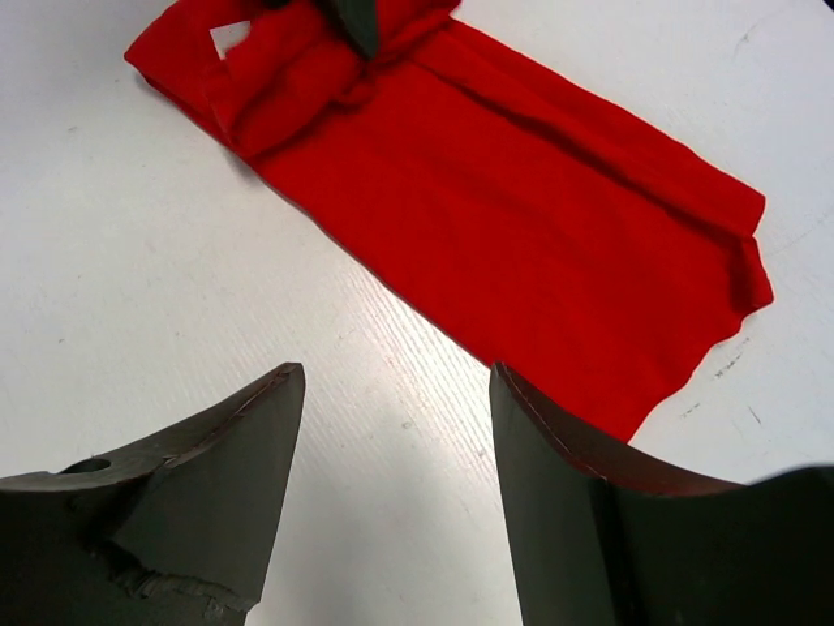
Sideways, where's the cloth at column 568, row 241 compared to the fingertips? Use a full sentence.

I need to move sideways to line up with the cloth, and the move is 9.9 cm to the right.

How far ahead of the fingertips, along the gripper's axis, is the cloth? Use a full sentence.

To be level with the cloth, the gripper must still advance 15.7 cm.

